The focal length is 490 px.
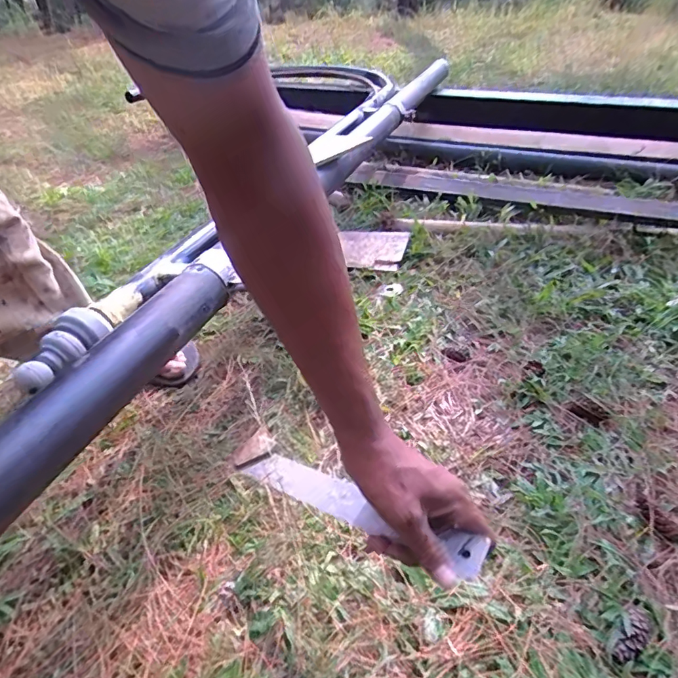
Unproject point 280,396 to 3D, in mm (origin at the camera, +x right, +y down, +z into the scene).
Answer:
(-96, 95, 806)

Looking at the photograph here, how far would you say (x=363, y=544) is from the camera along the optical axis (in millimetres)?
588

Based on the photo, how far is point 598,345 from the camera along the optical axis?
2.780 ft

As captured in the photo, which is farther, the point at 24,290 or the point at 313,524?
the point at 24,290

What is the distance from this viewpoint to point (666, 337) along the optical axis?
0.890 metres

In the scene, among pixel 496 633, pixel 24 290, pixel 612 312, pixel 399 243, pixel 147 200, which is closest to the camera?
pixel 496 633

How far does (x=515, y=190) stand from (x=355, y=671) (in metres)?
1.216

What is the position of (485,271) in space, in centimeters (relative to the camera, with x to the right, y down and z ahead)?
(32.3, -14.8, 107.0)

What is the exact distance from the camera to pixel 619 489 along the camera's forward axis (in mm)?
661

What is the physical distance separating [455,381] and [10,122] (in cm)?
254.2

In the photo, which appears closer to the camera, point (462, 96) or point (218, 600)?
point (218, 600)

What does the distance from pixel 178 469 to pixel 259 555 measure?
18.3 centimetres

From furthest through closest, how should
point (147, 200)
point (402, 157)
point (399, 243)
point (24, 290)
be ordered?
point (402, 157) > point (147, 200) > point (399, 243) > point (24, 290)

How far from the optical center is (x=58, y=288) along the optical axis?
0.756 meters

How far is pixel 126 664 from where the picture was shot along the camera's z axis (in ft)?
1.619

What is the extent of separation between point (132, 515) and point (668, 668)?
2.036ft

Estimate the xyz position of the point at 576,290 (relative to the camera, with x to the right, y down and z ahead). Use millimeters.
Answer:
(495, -100, 1011)

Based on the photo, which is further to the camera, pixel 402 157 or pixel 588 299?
pixel 402 157

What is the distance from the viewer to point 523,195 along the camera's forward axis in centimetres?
128.8

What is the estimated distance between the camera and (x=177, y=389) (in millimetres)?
812

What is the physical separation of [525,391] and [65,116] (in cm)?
256.6

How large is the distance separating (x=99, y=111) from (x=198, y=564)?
2473 mm

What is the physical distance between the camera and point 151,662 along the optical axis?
49.3 cm
